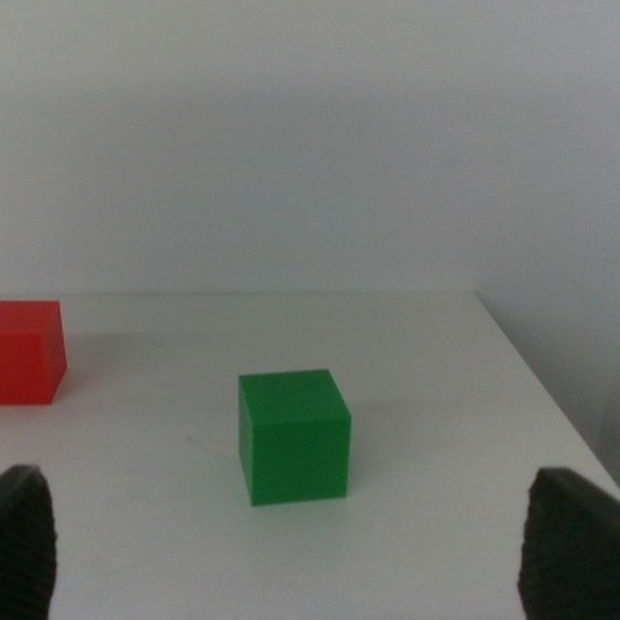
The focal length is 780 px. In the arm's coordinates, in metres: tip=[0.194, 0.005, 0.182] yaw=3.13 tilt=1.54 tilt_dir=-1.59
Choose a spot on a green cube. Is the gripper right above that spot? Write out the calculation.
Green cube: pixel (295, 415)
Where the gripper would land: below the image
Error right in the image ≈ 0.017 m
Error up in the image ≈ 0.246 m
Image right, in the arm's axes = (cos(yaw), sin(yaw)) = (cos(3.13), sin(3.13)) = (-1.000, 0.012)
Image up, in the arm's axes = (-sin(yaw), cos(yaw)) = (-0.012, -1.000)
Move = error right × image right + error up × image up = 0.017 × (-1.000, 0.012) + 0.246 × (-0.012, -1.000) = (-0.020, -0.246) m
Target = tip + move = (0.194, 0.005) + (-0.020, -0.246) = (0.174, -0.241) m
Length of the move = √((-0.020)² + (-0.246)²) = 0.247 m
Lined up (within 0.02 m)? 0.247 ≥ 0.02, so no
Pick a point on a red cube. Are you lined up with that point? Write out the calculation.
Red cube: pixel (12, 329)
Where the gripper would land: below the image
Error right in the image ≈ -0.152 m
Error up in the image ≈ 0.343 m
Image right, in the arm's axes = (cos(yaw), sin(yaw)) = (cos(3.13), sin(3.13)) = (-1.000, 0.012)
Image up, in the arm's axes = (-sin(yaw), cos(yaw)) = (-0.012, -1.000)
Move = error right × image right + error up × image up = -0.152 × (-1.000, 0.012) + 0.343 × (-0.012, -1.000) = (0.148, -0.345) m
Target = tip + move = (0.194, 0.005) + (0.148, -0.345) = (0.342, -0.340) m
Length of the move = √(0.148² + (-0.345)²) = 0.375 m
Lined up (within 0.02 m)? 0.375 ≥ 0.02, so no
